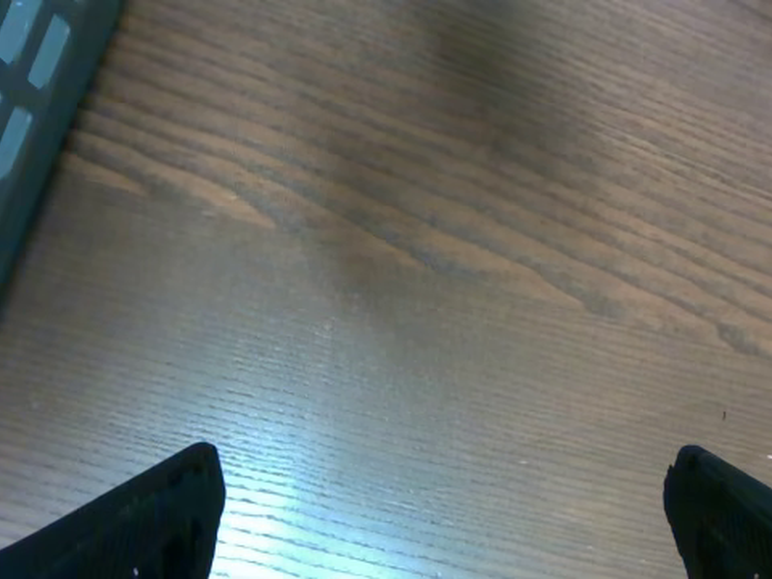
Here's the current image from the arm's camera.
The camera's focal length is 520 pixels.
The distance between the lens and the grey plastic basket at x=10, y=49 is 16.6 centimeters.
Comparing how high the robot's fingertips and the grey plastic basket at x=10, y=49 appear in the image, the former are lower.
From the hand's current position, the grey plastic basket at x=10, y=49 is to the left.
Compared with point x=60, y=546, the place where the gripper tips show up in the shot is higher.
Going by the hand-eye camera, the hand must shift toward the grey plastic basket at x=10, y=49 up.
